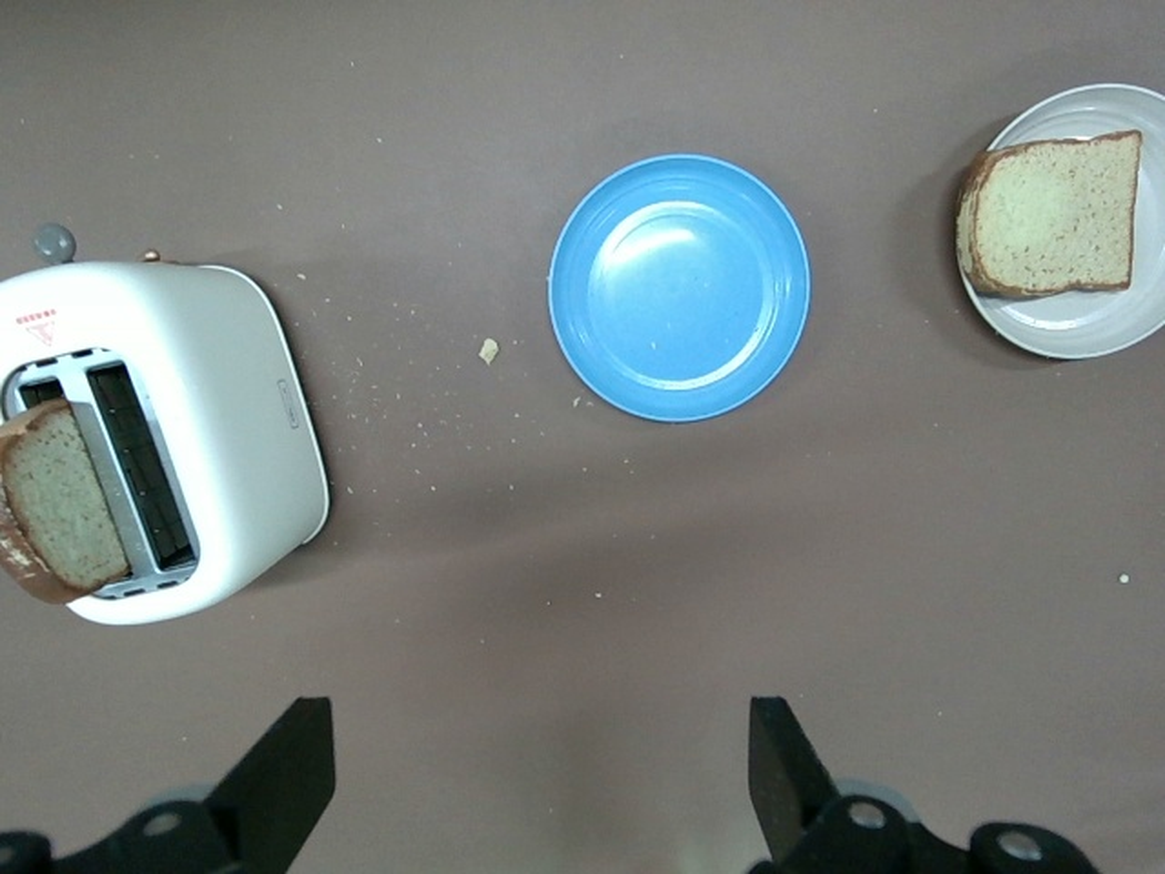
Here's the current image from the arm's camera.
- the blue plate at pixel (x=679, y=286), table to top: 18 millimetres
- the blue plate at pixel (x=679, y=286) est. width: 198 millimetres
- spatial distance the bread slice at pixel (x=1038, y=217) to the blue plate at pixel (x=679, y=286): 266 millimetres
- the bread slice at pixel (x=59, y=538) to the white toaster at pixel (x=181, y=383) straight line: 106 millimetres
